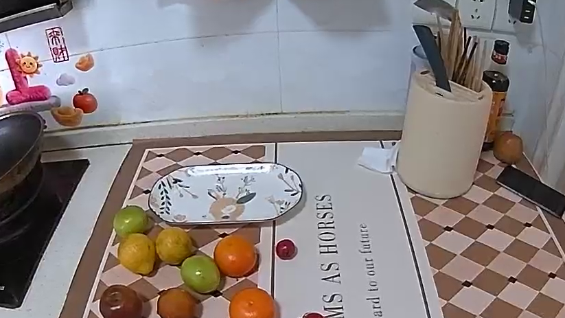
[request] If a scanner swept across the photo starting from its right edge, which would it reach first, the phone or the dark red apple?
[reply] The phone
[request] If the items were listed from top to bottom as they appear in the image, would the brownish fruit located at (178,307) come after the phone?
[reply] Yes
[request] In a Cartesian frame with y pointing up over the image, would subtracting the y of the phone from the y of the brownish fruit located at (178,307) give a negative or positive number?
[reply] Negative
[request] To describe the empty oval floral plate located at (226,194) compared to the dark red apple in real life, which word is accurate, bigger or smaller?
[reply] Bigger
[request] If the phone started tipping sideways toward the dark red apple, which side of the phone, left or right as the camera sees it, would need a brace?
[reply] Left
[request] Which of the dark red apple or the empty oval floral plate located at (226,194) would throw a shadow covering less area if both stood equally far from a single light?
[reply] The dark red apple
